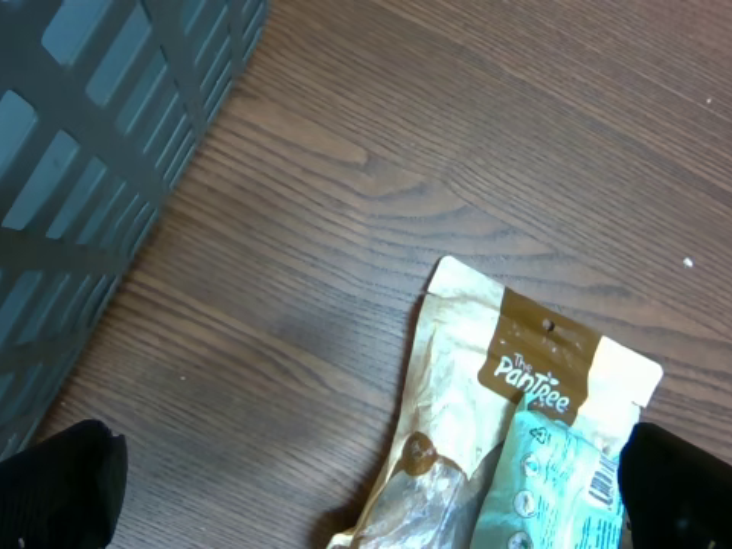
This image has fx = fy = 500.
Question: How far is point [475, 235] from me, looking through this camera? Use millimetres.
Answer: 305 mm

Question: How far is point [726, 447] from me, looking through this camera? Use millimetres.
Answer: 318 mm

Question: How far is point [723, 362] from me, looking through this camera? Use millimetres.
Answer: 322 mm

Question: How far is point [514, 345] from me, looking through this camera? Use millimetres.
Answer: 286 mm

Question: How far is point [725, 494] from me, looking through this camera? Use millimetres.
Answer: 67 mm

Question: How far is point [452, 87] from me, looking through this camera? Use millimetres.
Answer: 310 mm

